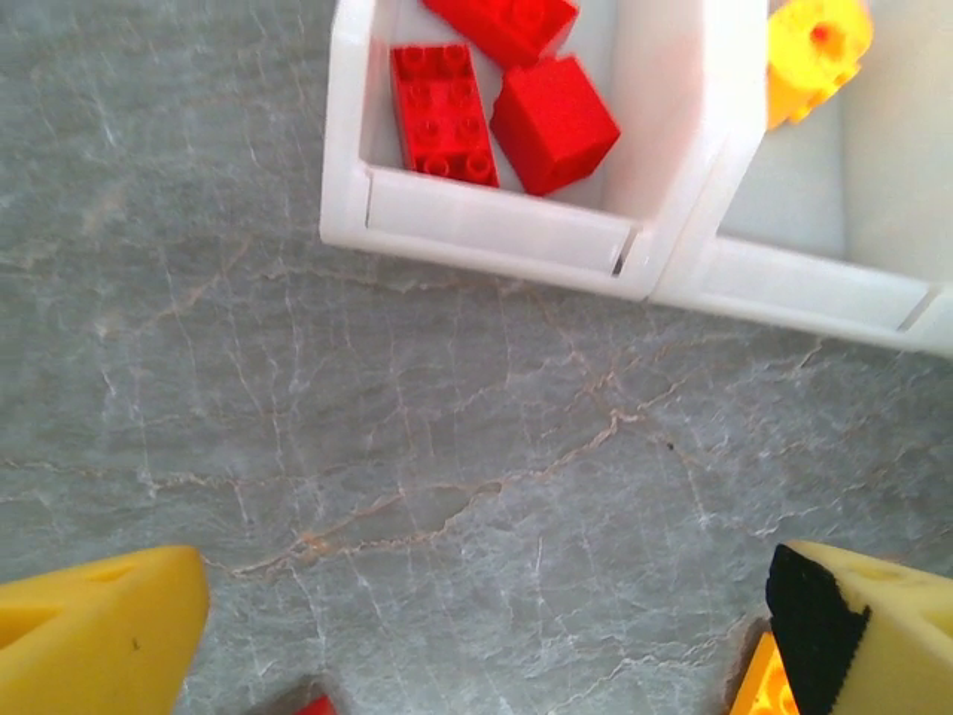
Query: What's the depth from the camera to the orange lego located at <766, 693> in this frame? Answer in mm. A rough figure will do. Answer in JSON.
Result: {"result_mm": 210}
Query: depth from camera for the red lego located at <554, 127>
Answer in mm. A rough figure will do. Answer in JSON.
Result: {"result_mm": 220}
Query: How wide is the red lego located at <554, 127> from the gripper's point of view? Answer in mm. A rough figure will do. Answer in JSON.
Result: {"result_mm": 43}
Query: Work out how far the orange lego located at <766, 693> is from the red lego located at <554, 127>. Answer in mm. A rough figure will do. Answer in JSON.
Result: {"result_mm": 221}
